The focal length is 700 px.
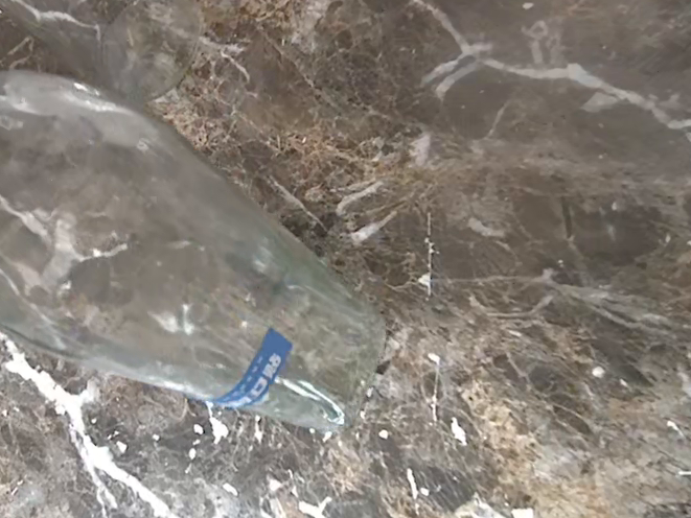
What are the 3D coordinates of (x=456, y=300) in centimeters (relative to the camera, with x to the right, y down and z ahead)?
(4.4, 1.6, 30.7)

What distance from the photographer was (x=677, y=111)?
305mm

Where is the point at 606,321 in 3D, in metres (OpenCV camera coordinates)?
(0.098, 0.022, 0.292)

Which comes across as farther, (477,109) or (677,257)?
(477,109)

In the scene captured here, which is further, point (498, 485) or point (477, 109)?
point (477, 109)

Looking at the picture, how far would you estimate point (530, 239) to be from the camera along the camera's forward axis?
1.004 ft

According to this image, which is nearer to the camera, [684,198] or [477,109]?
[684,198]

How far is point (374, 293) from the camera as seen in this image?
0.317 m

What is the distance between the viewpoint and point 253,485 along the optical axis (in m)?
0.310

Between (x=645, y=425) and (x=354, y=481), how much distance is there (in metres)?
0.111

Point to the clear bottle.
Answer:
(111, 258)

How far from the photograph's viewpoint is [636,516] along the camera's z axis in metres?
0.273

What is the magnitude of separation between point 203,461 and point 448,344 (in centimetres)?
12.1

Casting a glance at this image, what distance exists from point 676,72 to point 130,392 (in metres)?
0.275

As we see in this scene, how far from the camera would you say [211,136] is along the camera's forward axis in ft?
1.183

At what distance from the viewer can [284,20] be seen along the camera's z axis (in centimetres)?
36.7

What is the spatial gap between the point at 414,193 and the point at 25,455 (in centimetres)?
23.0

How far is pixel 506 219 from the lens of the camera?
1.019ft
